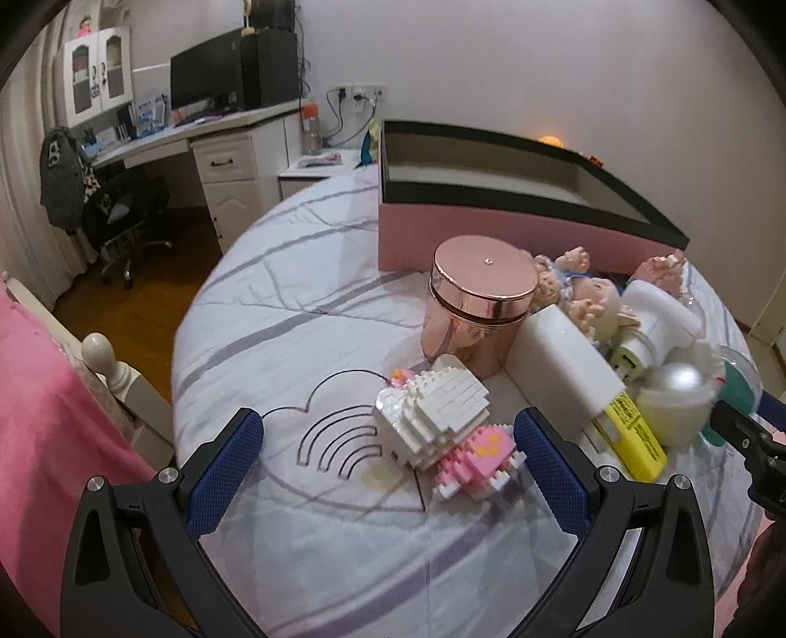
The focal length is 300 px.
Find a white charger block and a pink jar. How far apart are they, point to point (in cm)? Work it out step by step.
White charger block: pixel (560, 373), depth ≈ 10.0 cm
Pink jar: pixel (484, 280), depth ≈ 10.8 cm
Offset across the image ≈ 4.6 cm
Depth offset = 10.8 − 10.0 = 0.8 cm
Distance = √(offset across the image² + depth offset²) = √(4.6² + 0.8²) = 4.7 cm
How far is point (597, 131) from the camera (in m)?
0.936
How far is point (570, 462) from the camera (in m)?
0.069
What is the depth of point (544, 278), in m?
0.124
